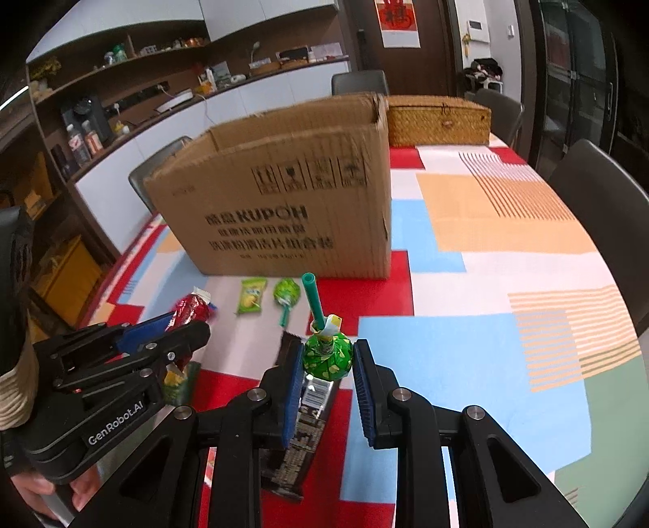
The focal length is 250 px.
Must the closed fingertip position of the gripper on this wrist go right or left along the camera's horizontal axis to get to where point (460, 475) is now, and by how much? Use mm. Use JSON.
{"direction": "right", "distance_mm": 41}

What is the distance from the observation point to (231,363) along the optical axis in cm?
21.3

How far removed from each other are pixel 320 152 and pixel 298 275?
0.140 meters

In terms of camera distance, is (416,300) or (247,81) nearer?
(416,300)

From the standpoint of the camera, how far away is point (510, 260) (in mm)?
227

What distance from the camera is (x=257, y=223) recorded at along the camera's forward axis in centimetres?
20.9

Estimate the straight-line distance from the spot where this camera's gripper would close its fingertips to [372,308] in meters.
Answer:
0.105

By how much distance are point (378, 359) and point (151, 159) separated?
1025 mm

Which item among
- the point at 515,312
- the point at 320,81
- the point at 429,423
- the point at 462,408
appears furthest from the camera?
the point at 320,81

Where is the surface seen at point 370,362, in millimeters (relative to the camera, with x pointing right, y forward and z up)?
(18, 99, -34)

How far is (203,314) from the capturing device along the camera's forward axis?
5.99 inches

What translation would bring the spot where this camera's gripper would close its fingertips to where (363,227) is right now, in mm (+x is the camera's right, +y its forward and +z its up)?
(26, 62, 77)

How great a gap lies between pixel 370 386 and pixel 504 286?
0.680ft

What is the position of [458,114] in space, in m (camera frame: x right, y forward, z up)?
(0.275, 0.392, 0.349)

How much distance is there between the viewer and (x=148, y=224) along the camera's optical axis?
18.41 inches

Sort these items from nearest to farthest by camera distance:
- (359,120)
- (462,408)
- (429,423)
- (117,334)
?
(429,423), (117,334), (462,408), (359,120)

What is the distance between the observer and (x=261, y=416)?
71 millimetres

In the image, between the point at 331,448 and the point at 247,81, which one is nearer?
the point at 331,448

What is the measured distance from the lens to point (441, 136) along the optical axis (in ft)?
1.425

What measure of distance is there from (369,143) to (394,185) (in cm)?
24.2

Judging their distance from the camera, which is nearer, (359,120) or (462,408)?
(462,408)

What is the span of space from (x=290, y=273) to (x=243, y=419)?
0.662 feet

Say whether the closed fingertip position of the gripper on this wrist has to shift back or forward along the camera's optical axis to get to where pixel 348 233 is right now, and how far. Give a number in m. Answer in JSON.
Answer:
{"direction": "forward", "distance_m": 0.070}

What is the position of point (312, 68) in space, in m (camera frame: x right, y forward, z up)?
(-0.123, 1.375, 1.580)

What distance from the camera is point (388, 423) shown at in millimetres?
69

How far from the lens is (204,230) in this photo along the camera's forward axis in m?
0.228

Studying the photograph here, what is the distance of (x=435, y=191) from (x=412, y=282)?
0.592 ft
